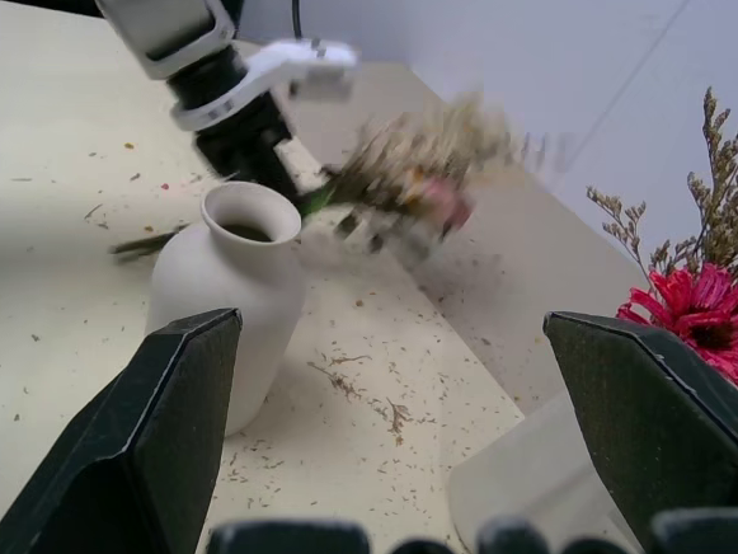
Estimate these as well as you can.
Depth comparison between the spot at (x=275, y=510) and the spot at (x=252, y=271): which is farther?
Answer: spot at (x=275, y=510)
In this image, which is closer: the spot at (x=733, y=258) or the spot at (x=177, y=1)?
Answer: spot at (x=733, y=258)
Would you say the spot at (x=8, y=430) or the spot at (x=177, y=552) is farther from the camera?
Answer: spot at (x=8, y=430)
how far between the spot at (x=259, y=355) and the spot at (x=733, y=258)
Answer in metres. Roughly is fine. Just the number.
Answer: 0.22
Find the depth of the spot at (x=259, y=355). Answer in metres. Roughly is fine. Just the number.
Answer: 0.25
